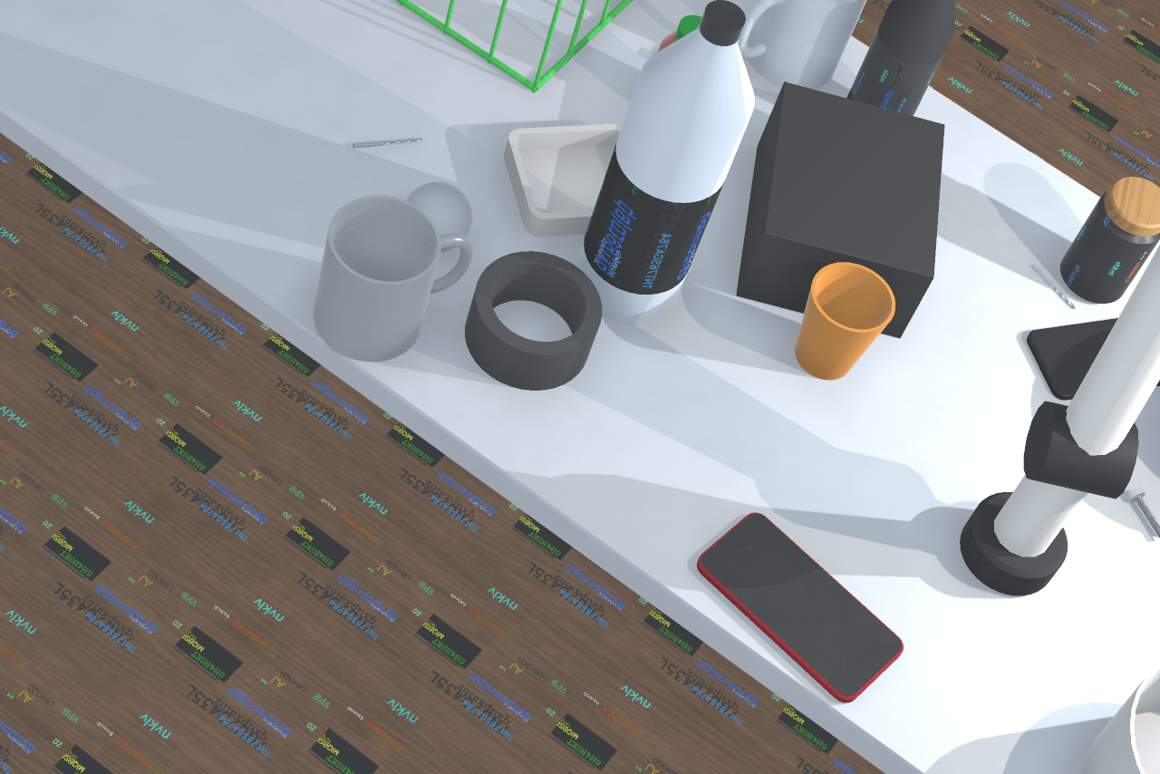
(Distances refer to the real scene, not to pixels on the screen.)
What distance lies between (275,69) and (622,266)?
36.3 centimetres

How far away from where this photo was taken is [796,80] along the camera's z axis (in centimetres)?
198.2

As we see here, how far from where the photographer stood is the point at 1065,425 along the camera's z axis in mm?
1597

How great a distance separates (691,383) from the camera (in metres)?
1.776

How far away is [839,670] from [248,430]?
1.013 metres

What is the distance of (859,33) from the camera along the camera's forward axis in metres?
3.053

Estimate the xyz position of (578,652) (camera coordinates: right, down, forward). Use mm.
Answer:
(-1, 286, 2397)

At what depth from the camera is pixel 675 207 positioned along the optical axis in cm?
167.9

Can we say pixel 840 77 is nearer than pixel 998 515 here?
No

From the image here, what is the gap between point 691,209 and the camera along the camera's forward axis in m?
1.686

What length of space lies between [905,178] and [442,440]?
0.451 meters

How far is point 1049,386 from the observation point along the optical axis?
1851 mm

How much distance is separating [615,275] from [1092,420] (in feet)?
1.300

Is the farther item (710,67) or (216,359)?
(216,359)

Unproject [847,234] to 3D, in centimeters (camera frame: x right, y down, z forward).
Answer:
(21.6, -12.3, 178.9)

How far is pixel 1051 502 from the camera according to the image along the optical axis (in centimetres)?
164.4

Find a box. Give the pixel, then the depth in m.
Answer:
[842, 199], 1.810 m

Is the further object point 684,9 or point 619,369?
point 684,9
